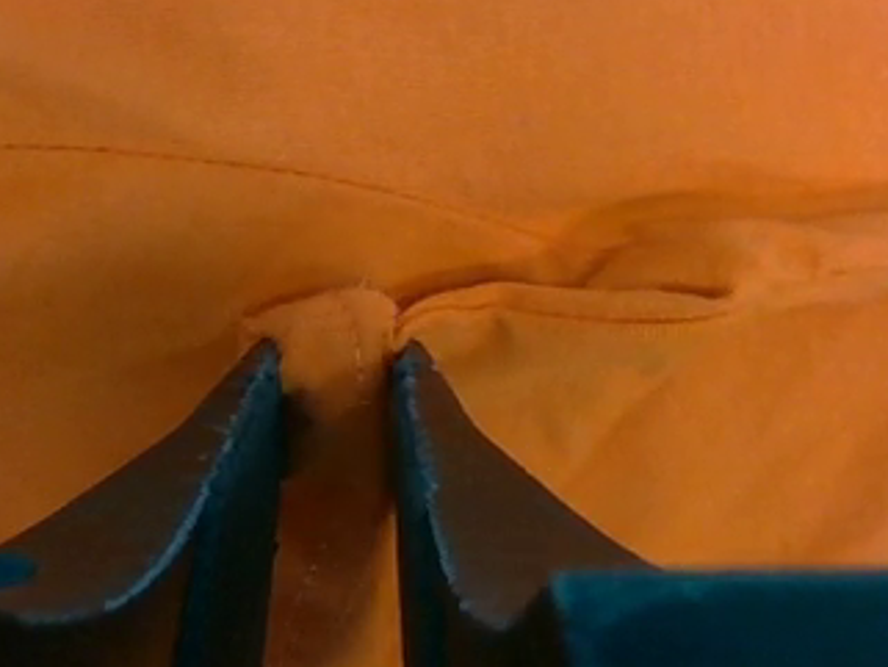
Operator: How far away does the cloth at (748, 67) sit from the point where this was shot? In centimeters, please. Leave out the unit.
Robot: 16.5
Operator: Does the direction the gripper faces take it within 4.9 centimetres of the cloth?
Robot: nope
